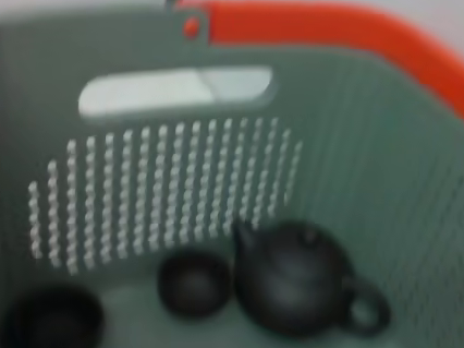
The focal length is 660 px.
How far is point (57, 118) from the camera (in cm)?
33.2
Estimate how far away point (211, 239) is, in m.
0.446
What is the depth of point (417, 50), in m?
0.391
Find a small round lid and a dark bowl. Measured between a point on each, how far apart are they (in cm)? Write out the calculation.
Small round lid: at (194, 283), depth ≈ 42.7 cm
Dark bowl: at (53, 324), depth ≈ 38.5 cm
Offset in the image plane ≈ 7.4 cm
Depth offset = 42.7 - 38.5 = 4.2 cm
Distance = sqrt(offset in the image plane^2 + depth offset^2) = sqrt(7.4^2 + 4.2^2) = 8.5 cm
